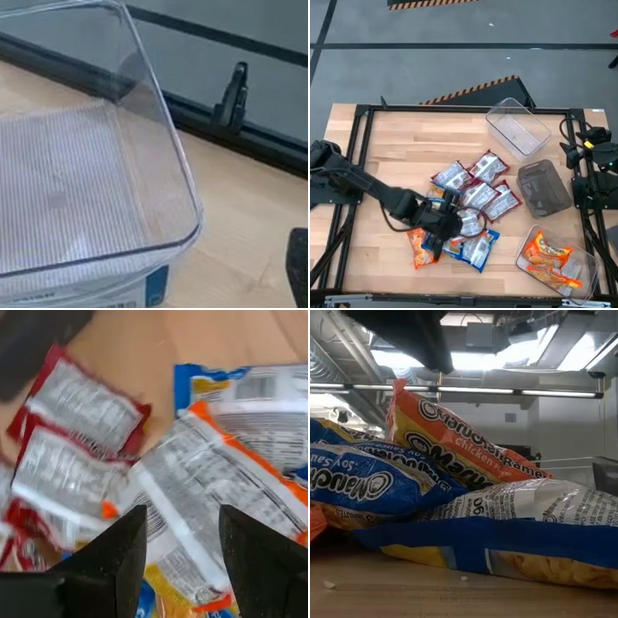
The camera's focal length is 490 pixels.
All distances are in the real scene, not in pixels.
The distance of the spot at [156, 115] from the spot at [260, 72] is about one hundred fifty-seven centimetres.
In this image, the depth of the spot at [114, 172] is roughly forty centimetres.
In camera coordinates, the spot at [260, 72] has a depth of one hundred eighty-two centimetres.
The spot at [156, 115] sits thirty-two centimetres from the camera.
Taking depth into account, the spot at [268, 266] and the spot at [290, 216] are five centimetres apart.
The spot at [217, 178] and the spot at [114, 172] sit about eight centimetres from each other.
